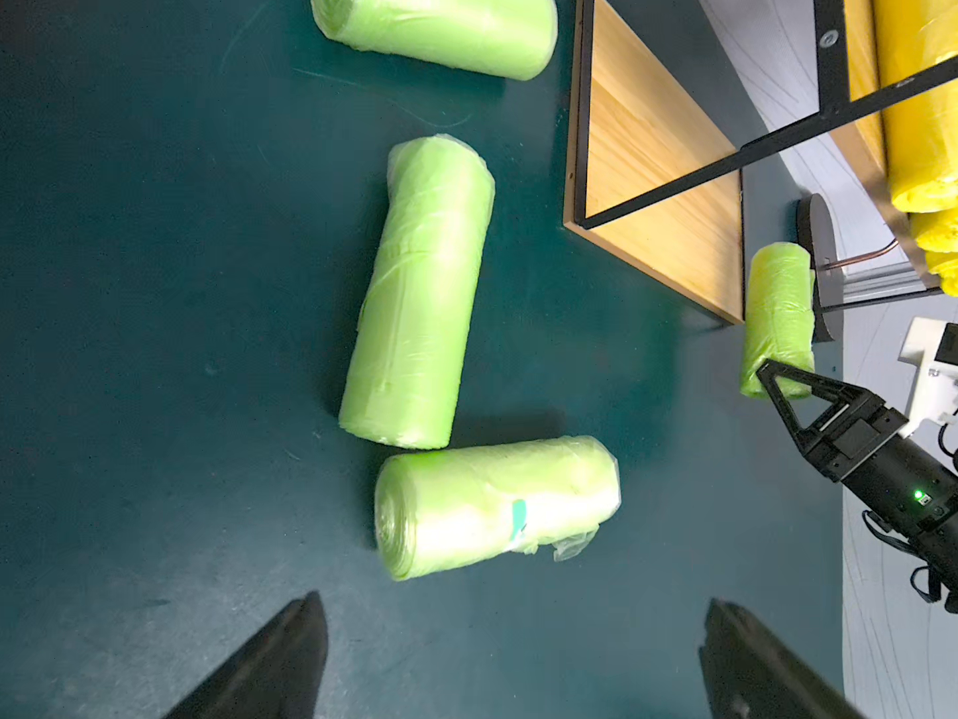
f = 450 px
<question>the move, not forward, that aims the claw at the outermost yellow roll located at (x=949, y=130)?</question>
<answer>0.201 m to the right and 0.090 m up</answer>
<question>Say whether the arm needs to shift left or right to align with the light green roll located at (x=464, y=506).</question>
<answer>Left</answer>
<question>Would the hand remain short of the outermost yellow roll located at (x=949, y=130) following a 0.1 m forward move along its axis? Return a boolean.</question>
<answer>True</answer>
